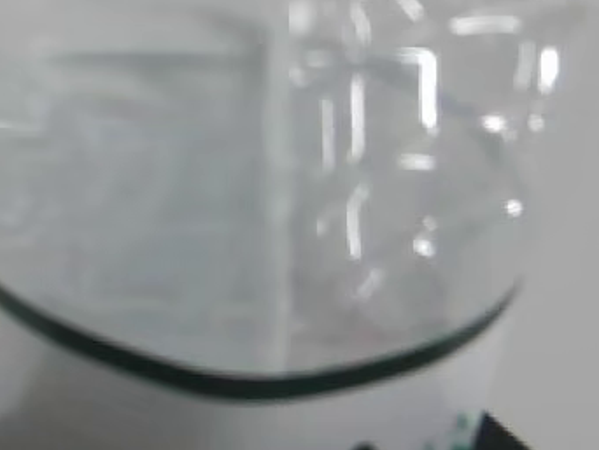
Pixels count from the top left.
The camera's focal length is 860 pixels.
Q1. Could you work out the distance between the surface at (561, 340) and the surface at (577, 337)? I need it in mm. Tell me briefly.
A1. I get 8 mm.

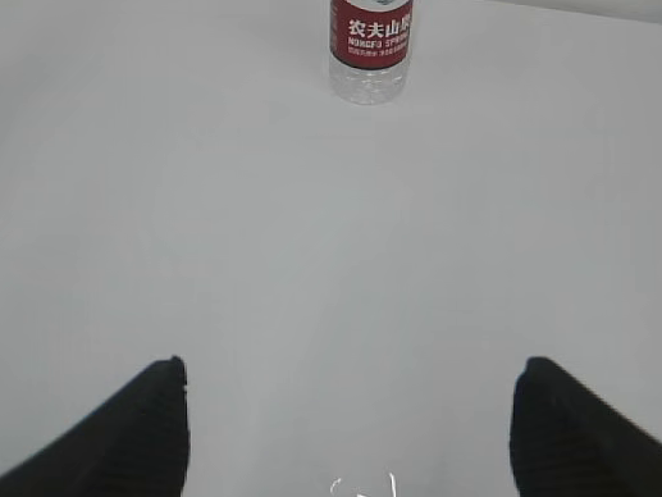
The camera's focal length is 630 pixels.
Q2. Could you work out the distance between the surface at (329, 445) and the surface at (268, 268)? I need it in mm. Tell me briefly.
A2. I get 123 mm.

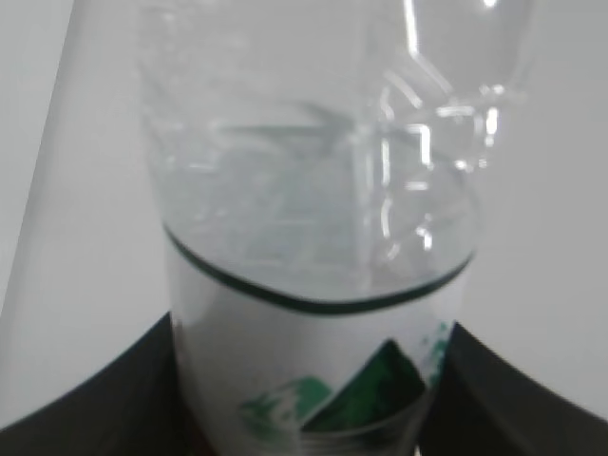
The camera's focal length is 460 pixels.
Q3. Could you work out the distance between the surface at (525, 338) and the surface at (55, 321)? I need it in mm. Tell me briefly.
A3. I get 416 mm.

